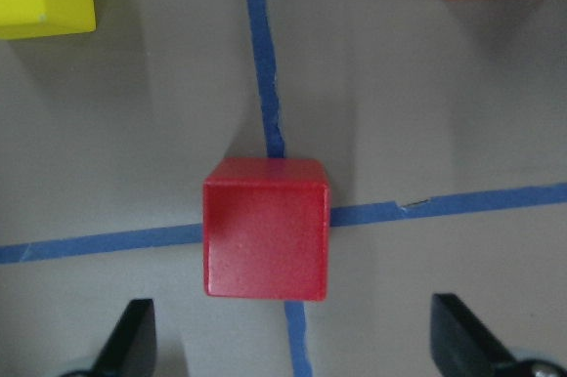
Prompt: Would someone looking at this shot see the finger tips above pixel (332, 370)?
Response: yes

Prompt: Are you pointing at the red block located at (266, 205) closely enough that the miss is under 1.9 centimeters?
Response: no

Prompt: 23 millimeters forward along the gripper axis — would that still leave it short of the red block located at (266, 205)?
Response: no

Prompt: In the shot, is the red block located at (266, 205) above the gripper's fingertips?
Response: yes

